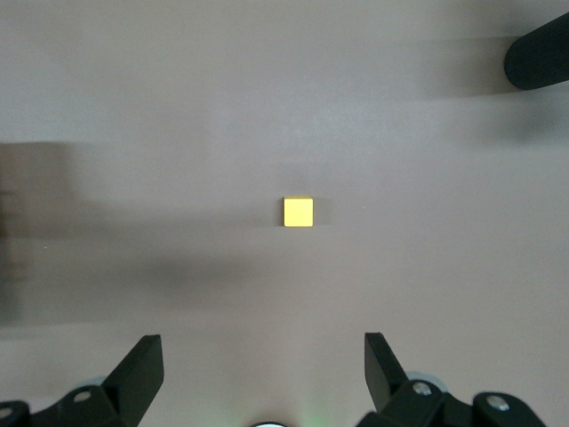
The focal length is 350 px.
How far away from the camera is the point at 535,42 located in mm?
542

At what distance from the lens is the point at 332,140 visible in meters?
0.644

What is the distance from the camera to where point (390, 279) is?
68.8 cm

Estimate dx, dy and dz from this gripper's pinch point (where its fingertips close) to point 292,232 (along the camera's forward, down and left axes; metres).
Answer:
(0.507, -0.025, -0.023)

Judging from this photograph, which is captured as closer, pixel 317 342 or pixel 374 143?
pixel 374 143

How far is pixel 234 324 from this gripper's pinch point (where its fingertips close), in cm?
56.7

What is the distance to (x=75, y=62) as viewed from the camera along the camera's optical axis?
0.615 metres

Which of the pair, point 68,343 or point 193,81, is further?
point 68,343

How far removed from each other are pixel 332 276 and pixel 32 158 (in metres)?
0.615

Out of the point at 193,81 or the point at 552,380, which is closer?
the point at 193,81

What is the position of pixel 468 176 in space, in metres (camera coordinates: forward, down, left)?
(0.658, -0.074, -0.350)

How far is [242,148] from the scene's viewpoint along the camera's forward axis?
0.643 meters

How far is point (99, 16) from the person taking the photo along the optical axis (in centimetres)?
60.3

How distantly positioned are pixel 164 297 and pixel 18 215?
1.046 ft

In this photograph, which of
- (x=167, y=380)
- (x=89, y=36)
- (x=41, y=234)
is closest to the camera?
(x=89, y=36)

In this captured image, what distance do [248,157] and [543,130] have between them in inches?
22.11

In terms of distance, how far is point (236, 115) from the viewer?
2.079 feet

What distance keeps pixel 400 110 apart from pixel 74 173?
0.624 meters

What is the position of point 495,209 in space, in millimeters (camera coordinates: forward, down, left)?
(668, -11, -409)

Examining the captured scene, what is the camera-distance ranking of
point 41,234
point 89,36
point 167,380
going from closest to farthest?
point 89,36 < point 41,234 < point 167,380

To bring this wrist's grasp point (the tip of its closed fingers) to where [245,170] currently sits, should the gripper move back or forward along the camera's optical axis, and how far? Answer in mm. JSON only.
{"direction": "forward", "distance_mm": 486}

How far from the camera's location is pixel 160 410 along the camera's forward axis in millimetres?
727

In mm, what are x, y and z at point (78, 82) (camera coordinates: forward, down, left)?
(620, -241, 379)

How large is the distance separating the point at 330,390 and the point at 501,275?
42.5 centimetres

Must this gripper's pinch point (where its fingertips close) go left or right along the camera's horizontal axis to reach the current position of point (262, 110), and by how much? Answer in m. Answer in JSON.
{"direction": "left", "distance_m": 0.033}

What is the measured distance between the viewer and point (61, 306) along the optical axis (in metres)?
0.687

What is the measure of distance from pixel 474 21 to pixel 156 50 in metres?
0.574
